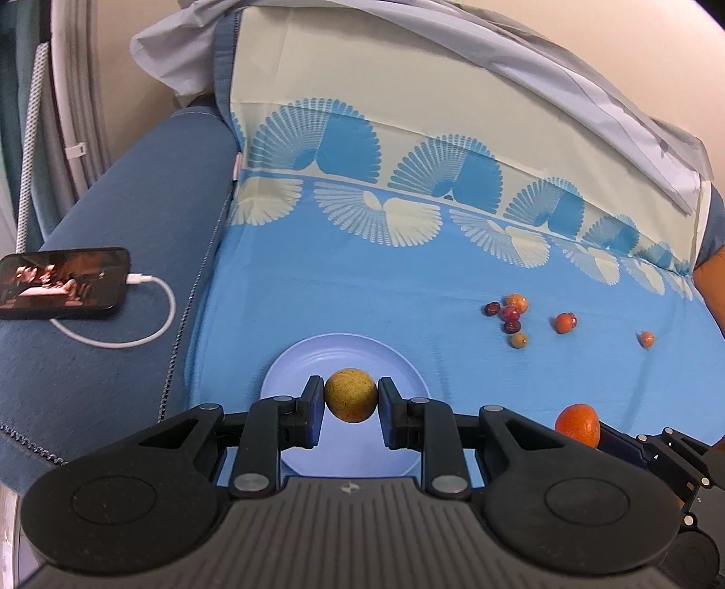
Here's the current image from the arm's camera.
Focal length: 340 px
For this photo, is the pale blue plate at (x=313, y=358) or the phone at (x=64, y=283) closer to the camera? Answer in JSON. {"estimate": "phone"}
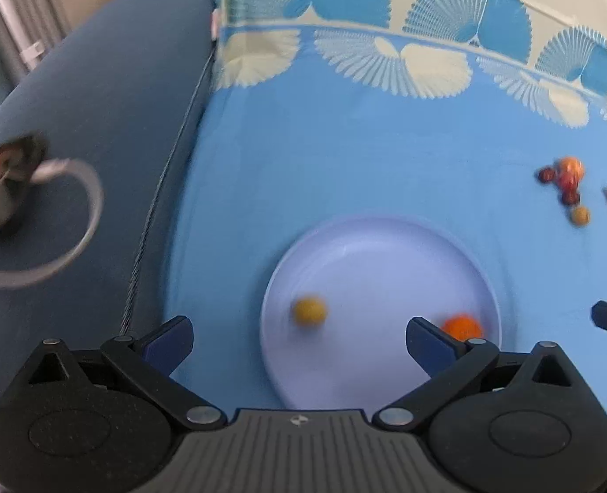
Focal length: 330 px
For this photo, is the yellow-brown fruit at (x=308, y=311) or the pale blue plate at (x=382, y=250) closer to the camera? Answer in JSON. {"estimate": "yellow-brown fruit"}
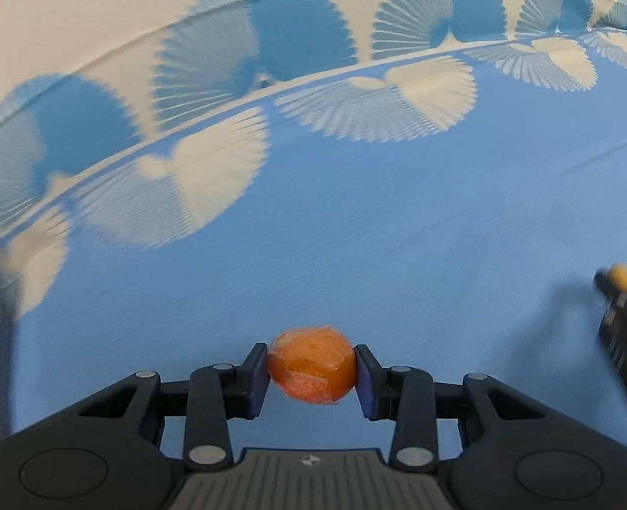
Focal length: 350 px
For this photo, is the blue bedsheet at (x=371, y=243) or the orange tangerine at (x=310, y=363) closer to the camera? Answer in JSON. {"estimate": "orange tangerine"}
